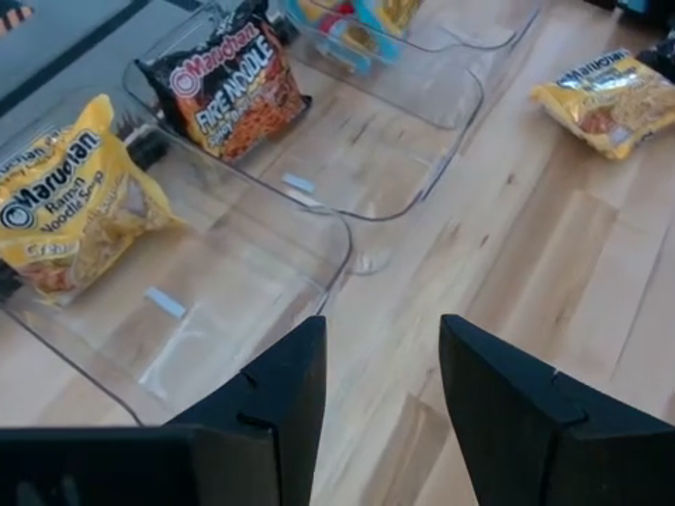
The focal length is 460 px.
- Is the spot at pixel column 633, row 315 further away from the camera than the spot at pixel column 535, row 108? (Y/N)
- N
- Depth estimate for the spot at pixel column 445, row 87, please. Reply in plain English.
- The distance from the camera to the spot at pixel column 445, row 87 is 0.509 metres.
- Is the distance from the camera to the spot at pixel column 121, row 363 greater than the distance to the spot at pixel column 380, row 173? (Y/N)
- N
- How far back from the lens is the spot at pixel column 404, row 218? Reply in plain English.
- The distance between the lens and the spot at pixel column 404, row 218 is 0.424 metres.
- How far away from the viewer does the spot at pixel column 176, row 208 sit? Reply in plain English.
- From the look of it, the spot at pixel column 176, row 208 is 0.419 metres from the camera.
- Distance between the spot at pixel column 633, row 315 and the spot at pixel column 380, row 173 please
Reply in plain English.
- Measured in 3D, the distance from the spot at pixel column 633, row 315 to the spot at pixel column 380, row 173 is 0.255 metres.
- How far off is the spot at pixel column 176, row 208 from the spot at pixel column 535, row 108? Reply in plain English.
- The spot at pixel column 535, row 108 and the spot at pixel column 176, row 208 sit about 0.391 metres from each other.
